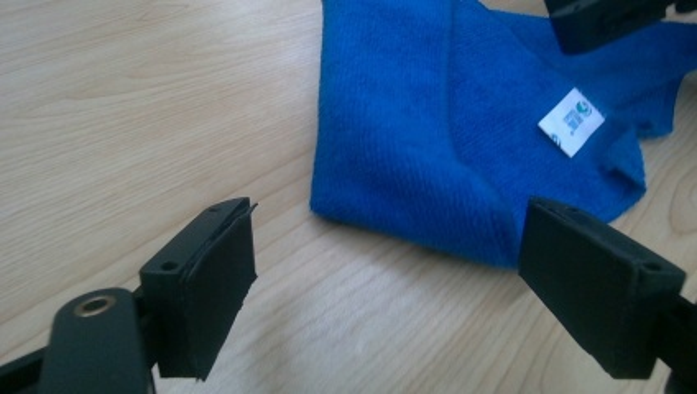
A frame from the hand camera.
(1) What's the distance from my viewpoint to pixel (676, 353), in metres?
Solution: Roughly 0.061 m
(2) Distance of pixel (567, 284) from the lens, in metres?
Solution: Roughly 0.080 m
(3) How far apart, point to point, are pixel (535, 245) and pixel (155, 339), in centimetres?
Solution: Roughly 8.8 cm
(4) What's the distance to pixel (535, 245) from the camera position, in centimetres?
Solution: Roughly 9.2 cm
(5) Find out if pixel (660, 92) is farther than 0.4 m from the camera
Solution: Nope
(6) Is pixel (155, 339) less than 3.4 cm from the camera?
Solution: Nope
